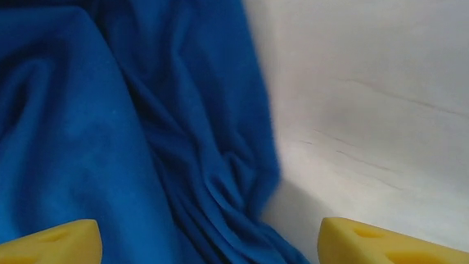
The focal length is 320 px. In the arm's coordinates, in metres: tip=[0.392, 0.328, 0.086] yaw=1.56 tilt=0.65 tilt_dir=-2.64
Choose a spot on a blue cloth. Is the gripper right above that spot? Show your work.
Blue cloth: pixel (105, 96)
Where the gripper would land: (255, 199)
Offset right in the picture ≈ -0.069 m
Offset up in the picture ≈ 0.050 m
Picture right, in the arm's axes = (cos(yaw), sin(yaw)) = (cos(1.56), sin(1.56)) = (0.011, 1.000)
Picture up, in the arm's axes = (-sin(yaw), cos(yaw)) = (-1.000, 0.011)
Move = offset right * picture right + offset up * picture up = -0.069 * (0.011, 1.000) + 0.050 * (-1.000, 0.011) = (-0.051, -0.068) m
New position = tip + move = (0.392, 0.328) + (-0.051, -0.068) = (0.341, 0.260) m
Distance to move = sqrt((-0.051)^2 + (-0.068)^2) = 0.085 m
Lined up (within 0.02 m)? 0.085 >= 0.02, so no
